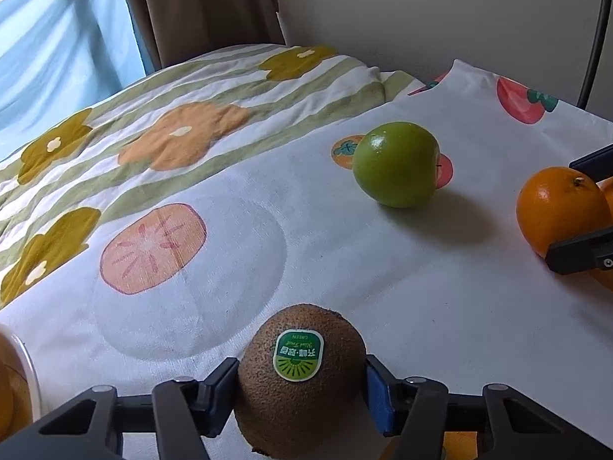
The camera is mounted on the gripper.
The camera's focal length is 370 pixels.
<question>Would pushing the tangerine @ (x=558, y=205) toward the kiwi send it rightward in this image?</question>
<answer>no</answer>
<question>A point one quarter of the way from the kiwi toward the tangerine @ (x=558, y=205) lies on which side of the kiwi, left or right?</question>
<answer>right</answer>
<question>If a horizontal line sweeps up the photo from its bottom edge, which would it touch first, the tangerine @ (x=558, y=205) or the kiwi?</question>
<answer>the kiwi</answer>
